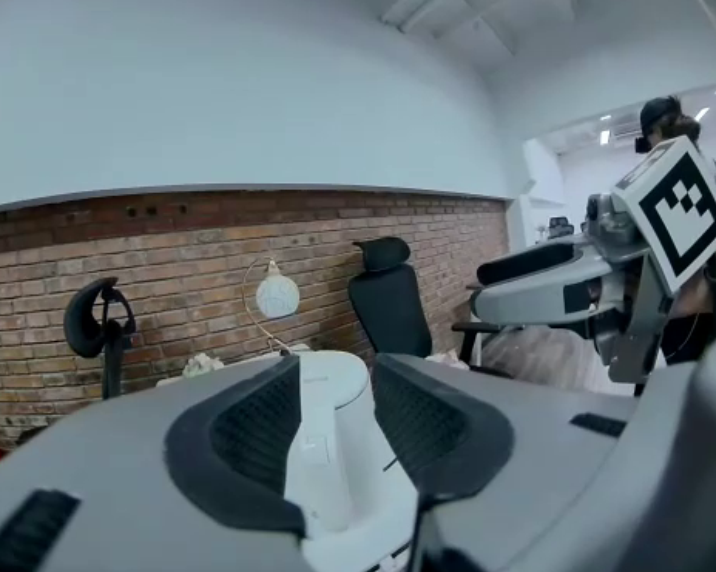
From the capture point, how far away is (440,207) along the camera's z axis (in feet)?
5.33

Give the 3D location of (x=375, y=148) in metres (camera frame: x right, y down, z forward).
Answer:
(0.102, -0.692, 1.049)

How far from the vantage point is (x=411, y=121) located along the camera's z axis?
121.7cm

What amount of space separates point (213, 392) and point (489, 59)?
3.74m

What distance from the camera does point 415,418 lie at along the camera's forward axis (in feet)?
0.30

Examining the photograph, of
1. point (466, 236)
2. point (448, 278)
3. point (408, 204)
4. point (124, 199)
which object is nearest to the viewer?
point (124, 199)

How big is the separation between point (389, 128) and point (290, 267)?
36.86 inches

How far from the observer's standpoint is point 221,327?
0.82m

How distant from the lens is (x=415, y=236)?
145.8cm

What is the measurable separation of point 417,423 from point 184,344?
3.086ft

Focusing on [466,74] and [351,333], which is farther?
[466,74]

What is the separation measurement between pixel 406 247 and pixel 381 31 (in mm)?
1556

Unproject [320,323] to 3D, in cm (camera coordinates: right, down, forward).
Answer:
(-17.4, 17.6, 108.4)

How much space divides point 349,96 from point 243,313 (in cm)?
115.3

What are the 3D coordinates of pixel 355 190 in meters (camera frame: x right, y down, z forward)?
(-0.006, -0.464, 1.064)

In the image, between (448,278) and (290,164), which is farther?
(448,278)

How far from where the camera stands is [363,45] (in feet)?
3.14

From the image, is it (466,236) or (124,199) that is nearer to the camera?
(124,199)

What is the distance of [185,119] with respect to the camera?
0.53 meters

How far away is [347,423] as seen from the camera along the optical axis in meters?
0.25

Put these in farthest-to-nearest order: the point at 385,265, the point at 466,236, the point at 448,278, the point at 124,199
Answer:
the point at 466,236 → the point at 448,278 → the point at 385,265 → the point at 124,199

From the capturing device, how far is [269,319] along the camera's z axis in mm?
935

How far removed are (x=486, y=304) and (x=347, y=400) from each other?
0.580 feet
